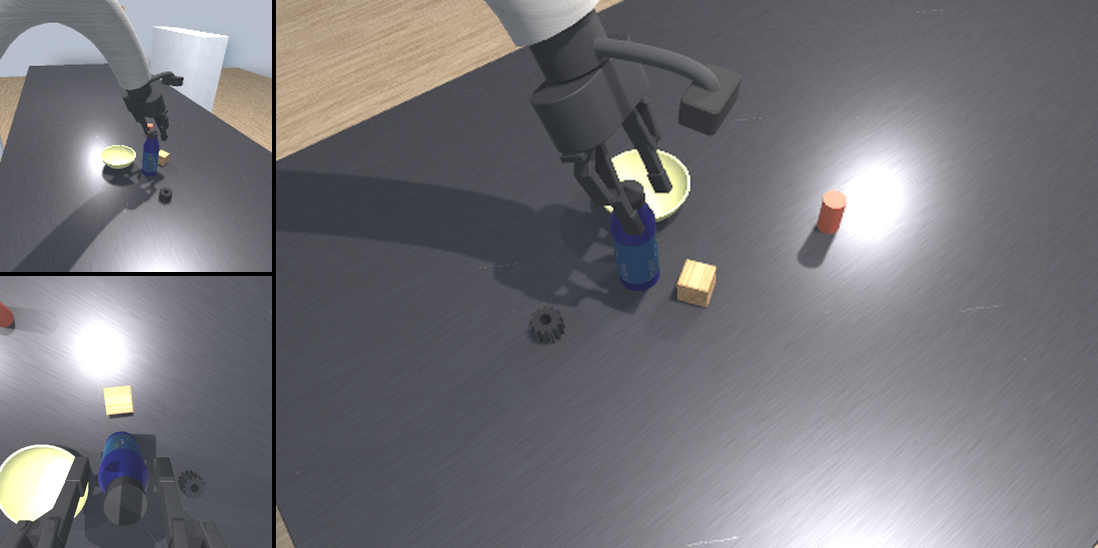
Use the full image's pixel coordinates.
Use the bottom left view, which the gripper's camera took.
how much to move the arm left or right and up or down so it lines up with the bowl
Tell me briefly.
Translate 131 mm to the left and 101 mm down.
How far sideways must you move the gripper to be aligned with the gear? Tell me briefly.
87 mm to the right to line up with the gear.
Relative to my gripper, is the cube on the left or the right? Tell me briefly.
Left, no doubt.
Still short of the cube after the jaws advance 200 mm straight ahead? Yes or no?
no
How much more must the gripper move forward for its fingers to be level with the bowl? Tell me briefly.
The bowl: 65 mm.
